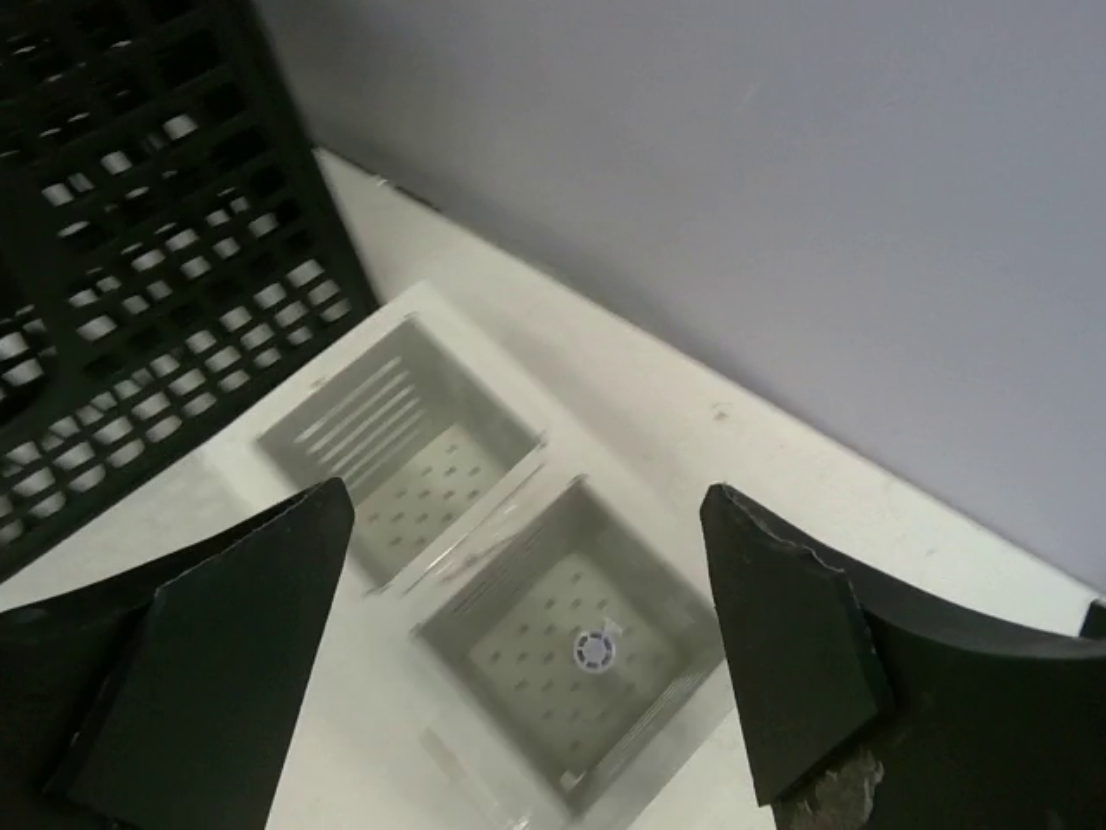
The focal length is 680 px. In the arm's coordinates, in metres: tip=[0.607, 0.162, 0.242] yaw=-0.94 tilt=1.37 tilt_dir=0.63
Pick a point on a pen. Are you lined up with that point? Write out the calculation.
Pen: pixel (597, 649)
Spot straight below the gripper: (536, 653)
Offset right in the picture ~ 0.030 m
Offset up in the picture ~ 0.002 m
Picture right, in the arm's axes = (cos(yaw), sin(yaw)) = (cos(-0.94), sin(-0.94)) = (0.590, -0.808)
Picture up, in the arm's axes = (-sin(yaw), cos(yaw)) = (0.808, 0.590)
Move = offset right * picture right + offset up * picture up = 0.030 * (0.590, -0.808) + 0.002 * (0.808, 0.590) = (0.019, -0.023) m
Goal = tip + move = (0.607, 0.162) + (0.019, -0.023) = (0.626, 0.139) m
Distance to move = sqrt(0.019**2 + (-0.023)**2) = 0.030 m
Lined up (within 0.02 m)? 0.030 >= 0.02, so no
